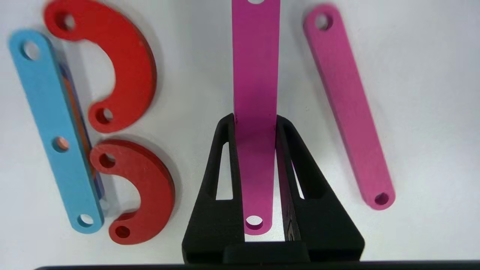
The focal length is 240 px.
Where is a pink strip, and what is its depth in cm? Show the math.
Pixel: (255, 93)
Endpoints: (234, 117), (276, 117)
Size in pixels = 276 - 234 = 42 px
True size ~ 2.0 cm
Depth = focal length * true size / size in pixels = 240 * 2.0 / 42 = 11.4 cm
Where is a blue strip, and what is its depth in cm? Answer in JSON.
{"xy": [52, 127], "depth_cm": 13.3}
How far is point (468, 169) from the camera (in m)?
0.15
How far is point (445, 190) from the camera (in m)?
0.16
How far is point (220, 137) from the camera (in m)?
0.11
